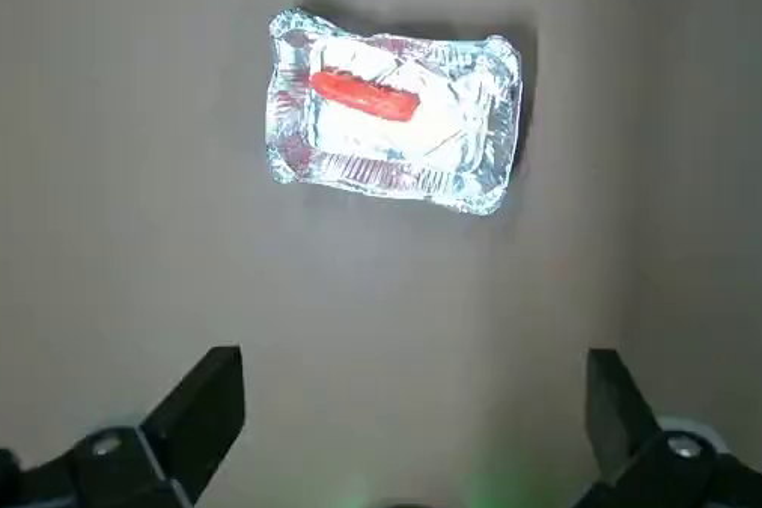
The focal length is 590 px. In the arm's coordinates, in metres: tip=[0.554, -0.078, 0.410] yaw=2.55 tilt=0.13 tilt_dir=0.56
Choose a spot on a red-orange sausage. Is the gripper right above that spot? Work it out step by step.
Red-orange sausage: pixel (389, 103)
Where the gripper would land: (471, 117)
Error right in the image ≈ -0.074 m
Error up in the image ≈ 0.014 m
Image right, in the arm's axes = (cos(yaw), sin(yaw)) = (cos(2.55), sin(2.55)) = (-0.830, 0.558)
Image up, in the arm's axes = (-sin(yaw), cos(yaw)) = (-0.558, -0.830)
Move = error right × image right + error up × image up = -0.074 × (-0.830, 0.558) + 0.014 × (-0.558, -0.830) = (0.054, -0.053) m
New position = tip + move = (0.554, -0.078) + (0.054, -0.053) = (0.608, -0.131) m
Length of the move = √(0.054² + (-0.053)²) = 0.076 m
Lined up (within 0.02 m)? 0.076 ≥ 0.02, so no
